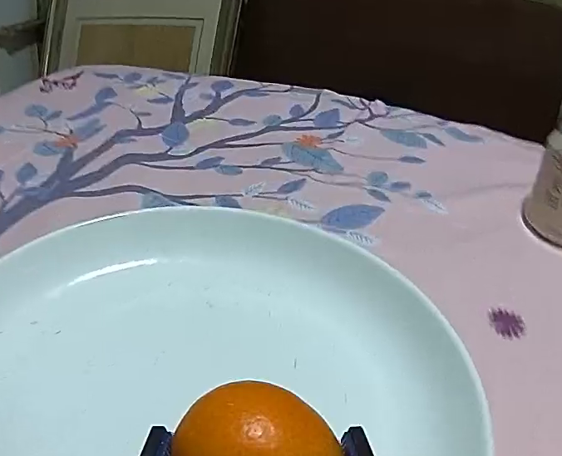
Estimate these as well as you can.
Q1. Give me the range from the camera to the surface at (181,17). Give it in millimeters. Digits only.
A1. 1282

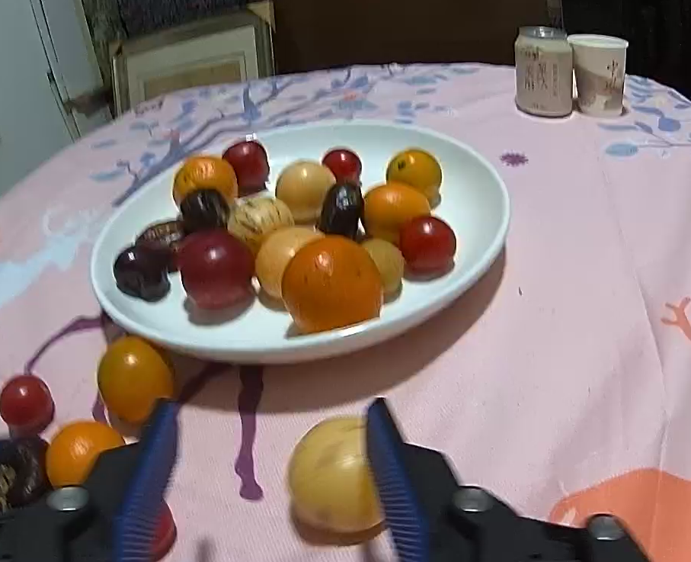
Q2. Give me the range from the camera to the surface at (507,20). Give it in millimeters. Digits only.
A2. 1124

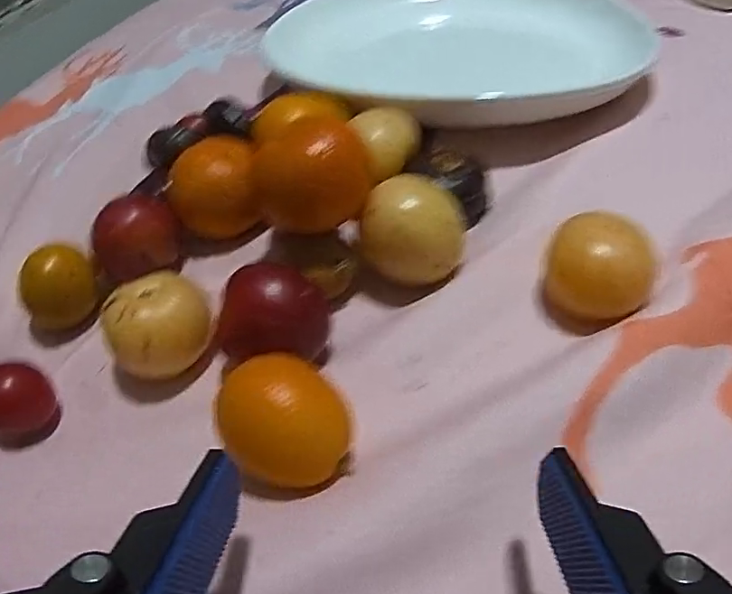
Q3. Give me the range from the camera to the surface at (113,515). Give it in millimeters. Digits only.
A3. 154

